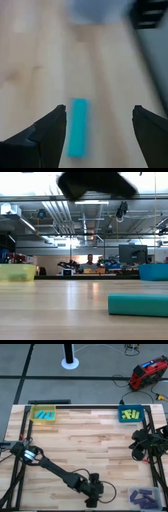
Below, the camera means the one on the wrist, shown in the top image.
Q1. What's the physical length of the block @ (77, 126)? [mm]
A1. roughly 79 millimeters

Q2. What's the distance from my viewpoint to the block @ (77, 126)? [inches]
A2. roughly 8.2 inches

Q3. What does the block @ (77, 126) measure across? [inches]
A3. roughly 0.8 inches

